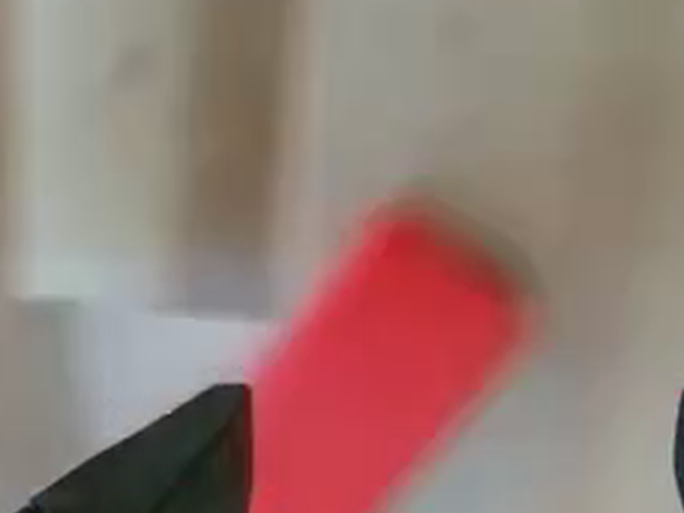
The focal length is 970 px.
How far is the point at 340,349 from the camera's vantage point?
14.8 cm

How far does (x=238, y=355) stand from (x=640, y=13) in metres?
0.084

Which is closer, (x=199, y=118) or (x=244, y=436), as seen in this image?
(x=244, y=436)

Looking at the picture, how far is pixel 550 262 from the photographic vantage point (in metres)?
0.157

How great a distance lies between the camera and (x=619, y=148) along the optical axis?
0.151 meters

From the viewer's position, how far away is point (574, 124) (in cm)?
15.1

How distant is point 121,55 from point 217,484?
8.6 centimetres

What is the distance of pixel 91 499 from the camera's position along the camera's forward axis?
0.251ft

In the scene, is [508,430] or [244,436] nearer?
[244,436]

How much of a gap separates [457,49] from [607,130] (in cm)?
2.7

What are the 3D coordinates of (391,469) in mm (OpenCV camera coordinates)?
(8, 34, 152)

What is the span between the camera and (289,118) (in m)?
0.153

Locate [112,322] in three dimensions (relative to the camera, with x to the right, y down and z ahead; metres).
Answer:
(-0.038, 0.011, 0.163)

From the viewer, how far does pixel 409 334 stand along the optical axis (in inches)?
5.79

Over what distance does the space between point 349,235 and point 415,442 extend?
34mm

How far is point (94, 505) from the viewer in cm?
7.5

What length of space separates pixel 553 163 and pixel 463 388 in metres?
0.038

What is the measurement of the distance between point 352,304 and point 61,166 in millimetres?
52

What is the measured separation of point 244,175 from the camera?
0.511 feet

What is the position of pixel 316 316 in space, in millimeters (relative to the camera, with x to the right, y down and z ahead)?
(-4, 9, 153)

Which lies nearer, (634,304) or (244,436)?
(244,436)
